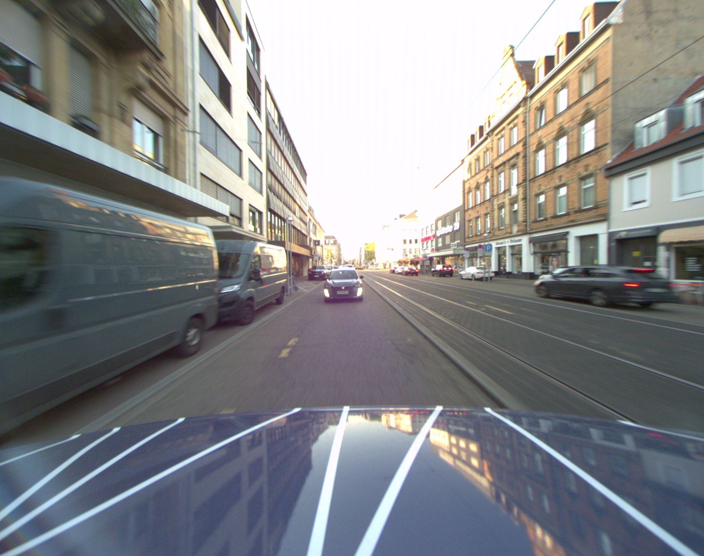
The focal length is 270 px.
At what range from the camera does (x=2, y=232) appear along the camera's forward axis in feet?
6.92

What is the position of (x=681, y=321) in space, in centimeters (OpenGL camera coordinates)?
(935, -122, -804)

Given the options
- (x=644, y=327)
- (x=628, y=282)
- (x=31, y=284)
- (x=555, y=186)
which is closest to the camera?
(x=31, y=284)

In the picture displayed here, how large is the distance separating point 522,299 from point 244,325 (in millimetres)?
11155

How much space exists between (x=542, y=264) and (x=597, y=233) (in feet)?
31.2

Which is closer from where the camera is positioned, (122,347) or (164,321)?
(122,347)

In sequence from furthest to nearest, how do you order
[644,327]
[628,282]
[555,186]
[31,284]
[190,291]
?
1. [555,186]
2. [628,282]
3. [644,327]
4. [190,291]
5. [31,284]

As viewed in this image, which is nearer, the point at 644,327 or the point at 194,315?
the point at 194,315

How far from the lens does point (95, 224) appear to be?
2941mm

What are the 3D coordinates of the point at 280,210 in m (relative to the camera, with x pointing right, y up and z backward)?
(-7.03, 6.65, -26.43)

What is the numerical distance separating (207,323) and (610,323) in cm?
970

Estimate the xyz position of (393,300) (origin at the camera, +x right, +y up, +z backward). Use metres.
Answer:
(1.80, -0.98, -12.24)

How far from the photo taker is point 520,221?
2600 cm

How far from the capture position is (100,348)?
2.94 meters

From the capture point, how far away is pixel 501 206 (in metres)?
29.1

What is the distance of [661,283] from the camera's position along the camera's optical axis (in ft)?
27.3

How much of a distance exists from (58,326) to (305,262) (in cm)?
4410

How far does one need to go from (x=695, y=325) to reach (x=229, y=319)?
12049 mm

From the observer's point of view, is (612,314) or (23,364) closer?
(23,364)

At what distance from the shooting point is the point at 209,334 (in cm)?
565

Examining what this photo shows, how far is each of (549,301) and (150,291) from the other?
1391 cm

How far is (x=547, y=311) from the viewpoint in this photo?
30.1 feet

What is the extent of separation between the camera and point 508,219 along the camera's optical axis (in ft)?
91.7
